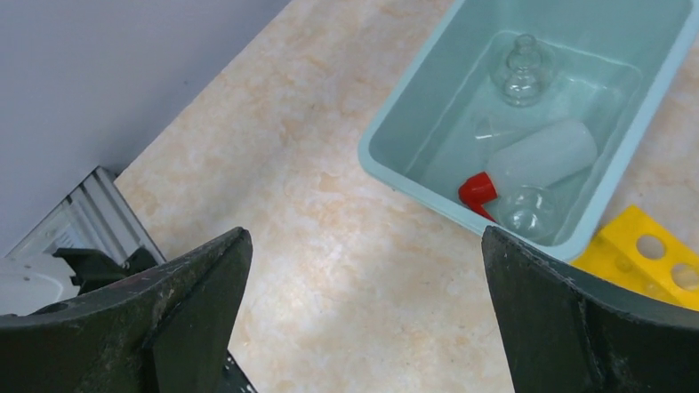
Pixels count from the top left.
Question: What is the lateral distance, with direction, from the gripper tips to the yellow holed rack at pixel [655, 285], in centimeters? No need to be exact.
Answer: In the left-right direction, the yellow holed rack is displaced from the claw by 24 cm right.

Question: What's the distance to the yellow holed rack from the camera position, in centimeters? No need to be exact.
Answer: The yellow holed rack lies at roughly 32 cm from the camera.

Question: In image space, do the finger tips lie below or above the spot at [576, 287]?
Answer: In the photo, the finger tips are above the spot at [576, 287].

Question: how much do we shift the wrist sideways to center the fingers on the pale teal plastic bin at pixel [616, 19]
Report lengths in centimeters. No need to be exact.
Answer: Taken left-right from the claw, the pale teal plastic bin is located 25 cm right.

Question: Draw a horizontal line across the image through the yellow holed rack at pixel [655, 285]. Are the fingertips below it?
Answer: No.

